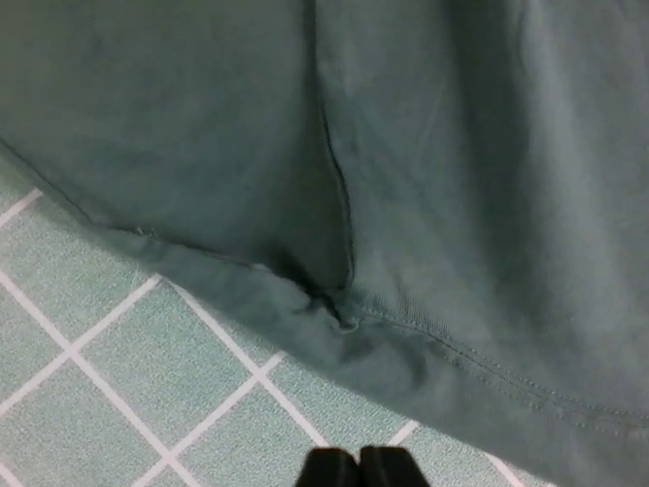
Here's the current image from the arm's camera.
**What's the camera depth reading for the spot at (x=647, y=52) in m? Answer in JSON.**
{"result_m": 0.330}

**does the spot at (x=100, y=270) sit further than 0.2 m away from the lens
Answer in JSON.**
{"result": true}

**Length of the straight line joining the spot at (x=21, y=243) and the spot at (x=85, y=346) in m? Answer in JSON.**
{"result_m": 0.041}

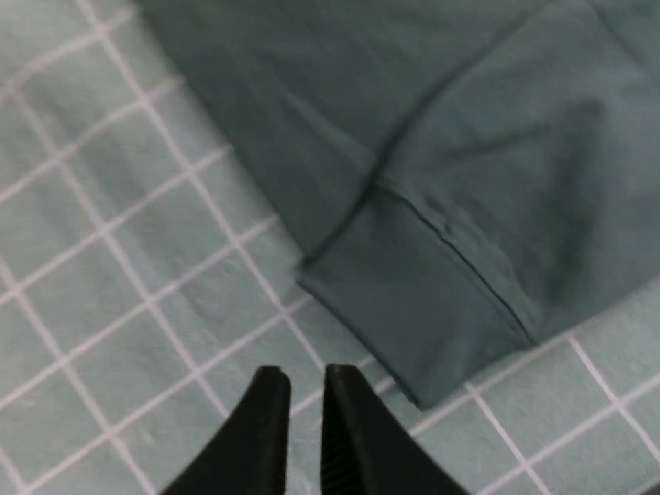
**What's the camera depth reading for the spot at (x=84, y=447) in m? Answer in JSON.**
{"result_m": 0.267}

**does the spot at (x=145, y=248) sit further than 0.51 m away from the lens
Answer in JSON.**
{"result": false}

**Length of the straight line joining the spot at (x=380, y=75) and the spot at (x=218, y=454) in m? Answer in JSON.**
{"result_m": 0.220}

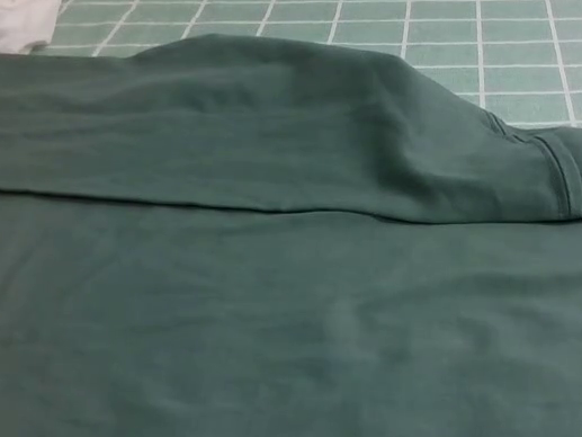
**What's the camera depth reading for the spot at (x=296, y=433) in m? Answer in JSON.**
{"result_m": 0.347}

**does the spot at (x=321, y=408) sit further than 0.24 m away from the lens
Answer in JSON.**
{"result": true}

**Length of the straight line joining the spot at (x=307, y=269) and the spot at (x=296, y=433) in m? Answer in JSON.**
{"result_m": 0.099}

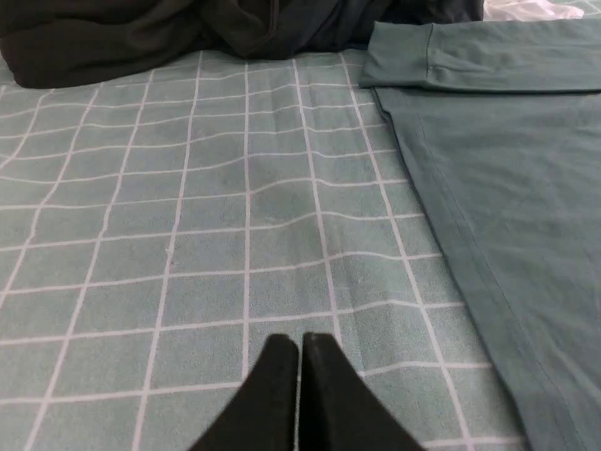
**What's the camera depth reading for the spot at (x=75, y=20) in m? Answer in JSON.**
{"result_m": 0.526}

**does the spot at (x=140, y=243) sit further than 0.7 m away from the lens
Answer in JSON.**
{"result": false}

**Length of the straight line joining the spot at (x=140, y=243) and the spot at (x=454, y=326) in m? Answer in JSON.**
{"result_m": 0.193}

